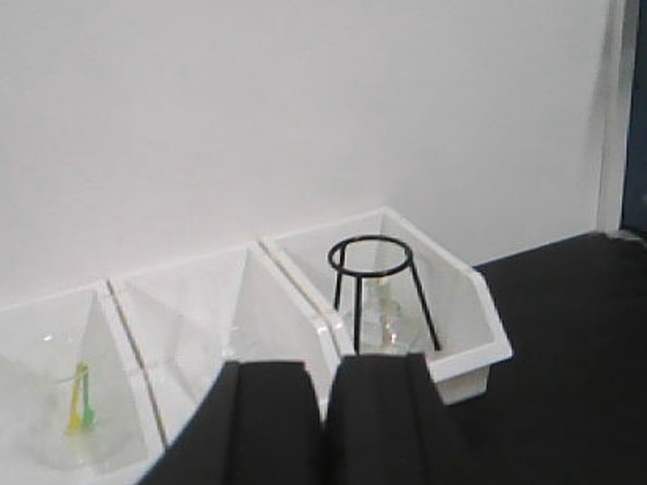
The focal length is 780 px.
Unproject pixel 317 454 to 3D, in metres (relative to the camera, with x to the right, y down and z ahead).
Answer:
(-0.001, 0.026, 0.097)

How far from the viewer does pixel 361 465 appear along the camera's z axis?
9.1cm

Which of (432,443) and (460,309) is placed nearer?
(432,443)

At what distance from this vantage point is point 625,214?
3.345ft

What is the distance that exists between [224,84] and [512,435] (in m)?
0.422

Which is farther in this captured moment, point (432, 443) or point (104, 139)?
point (104, 139)

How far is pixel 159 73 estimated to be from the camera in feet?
2.362

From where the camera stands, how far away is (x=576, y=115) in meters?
0.951

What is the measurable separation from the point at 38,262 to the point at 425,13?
1.521ft

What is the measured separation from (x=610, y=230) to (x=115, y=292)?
0.640 m

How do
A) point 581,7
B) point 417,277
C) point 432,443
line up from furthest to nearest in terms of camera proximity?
point 581,7, point 417,277, point 432,443

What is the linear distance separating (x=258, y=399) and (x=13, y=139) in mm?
652

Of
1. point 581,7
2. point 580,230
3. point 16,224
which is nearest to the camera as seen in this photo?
point 16,224

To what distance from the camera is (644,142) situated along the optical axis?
3.205ft

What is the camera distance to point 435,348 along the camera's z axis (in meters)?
0.808

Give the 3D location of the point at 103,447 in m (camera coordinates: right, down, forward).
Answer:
(-0.197, 0.184, 0.705)

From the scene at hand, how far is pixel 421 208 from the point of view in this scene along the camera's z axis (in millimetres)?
909

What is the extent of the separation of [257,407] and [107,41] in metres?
0.646

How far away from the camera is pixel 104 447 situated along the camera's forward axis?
70.3 centimetres

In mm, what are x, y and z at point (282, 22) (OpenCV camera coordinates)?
(-39, -213, 749)

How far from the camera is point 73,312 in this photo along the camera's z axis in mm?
763

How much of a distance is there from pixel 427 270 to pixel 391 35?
246 mm

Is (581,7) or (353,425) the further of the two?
(581,7)
